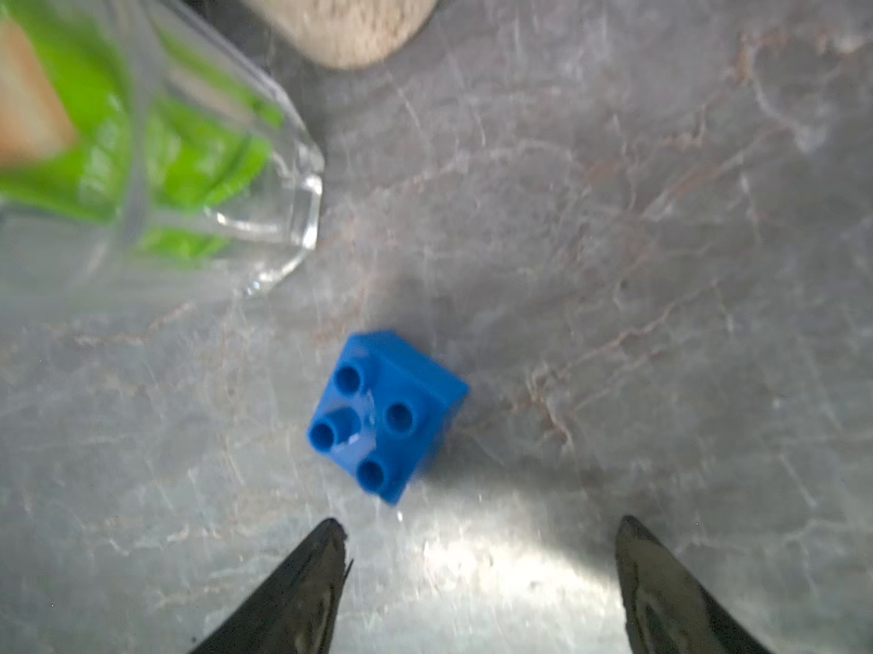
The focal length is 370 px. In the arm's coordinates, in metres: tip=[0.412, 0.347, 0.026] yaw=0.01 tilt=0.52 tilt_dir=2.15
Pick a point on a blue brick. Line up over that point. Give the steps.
Blue brick: at (386, 416)
Spot straight below the gripper: (495, 509)
Offset right in the picture ≈ -0.021 m
Offset up in the picture ≈ 0.030 m
Picture right, in the arm's axes = (cos(yaw), sin(yaw)) = (cos(0.01), sin(0.01)) = (1.000, 0.010)
Picture up, in the arm's axes = (-sin(yaw), cos(yaw)) = (-0.010, 1.000)
Move = offset right * picture right + offset up * picture up = -0.021 * (1.000, 0.010) + 0.030 * (-0.010, 1.000) = (-0.021, 0.030) m
Target = tip + move = (0.412, 0.347) + (-0.021, 0.030) = (0.391, 0.377) m
Length of the move = sqrt((-0.021)^2 + 0.030^2) = 0.037 m
Lined up before moving (within 0.02 m)? 0.037 >= 0.02, so no
